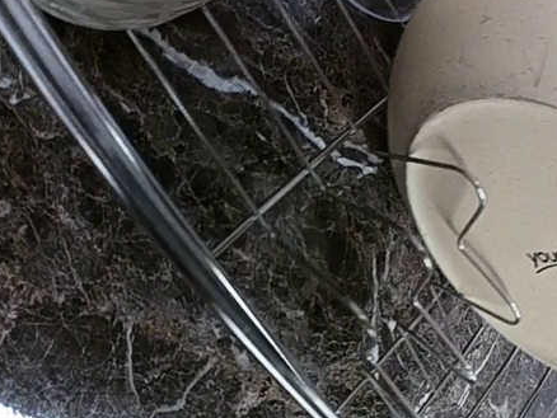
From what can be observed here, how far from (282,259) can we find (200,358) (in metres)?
0.06

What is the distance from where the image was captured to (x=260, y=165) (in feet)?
0.65

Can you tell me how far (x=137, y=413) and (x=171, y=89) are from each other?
142mm

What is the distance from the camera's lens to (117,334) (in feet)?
0.55

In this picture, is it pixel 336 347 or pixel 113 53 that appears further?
pixel 336 347

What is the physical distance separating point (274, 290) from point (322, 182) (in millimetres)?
58

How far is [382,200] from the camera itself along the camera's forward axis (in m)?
0.24

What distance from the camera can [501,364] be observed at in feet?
1.09

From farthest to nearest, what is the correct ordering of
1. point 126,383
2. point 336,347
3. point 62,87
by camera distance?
1. point 336,347
2. point 126,383
3. point 62,87

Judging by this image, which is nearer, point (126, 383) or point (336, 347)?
point (126, 383)

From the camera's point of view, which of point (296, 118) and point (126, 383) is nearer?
point (126, 383)

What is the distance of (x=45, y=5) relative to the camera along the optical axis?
13.4cm

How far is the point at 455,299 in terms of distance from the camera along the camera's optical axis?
0.28m

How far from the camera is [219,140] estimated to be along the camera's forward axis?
7.32 inches

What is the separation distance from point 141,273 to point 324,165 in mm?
102

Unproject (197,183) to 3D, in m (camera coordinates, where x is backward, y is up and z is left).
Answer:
(-0.182, 0.011, 0.034)

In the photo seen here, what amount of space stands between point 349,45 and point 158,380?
190mm

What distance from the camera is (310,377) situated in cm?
22.3

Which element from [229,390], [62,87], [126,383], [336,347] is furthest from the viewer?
[336,347]

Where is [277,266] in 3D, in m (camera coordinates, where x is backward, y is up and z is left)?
(-0.206, -0.027, 0.000)

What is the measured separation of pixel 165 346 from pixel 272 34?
0.490ft

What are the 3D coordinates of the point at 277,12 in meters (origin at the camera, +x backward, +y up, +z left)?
(-0.195, 0.094, 0.001)

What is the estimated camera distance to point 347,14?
216 millimetres
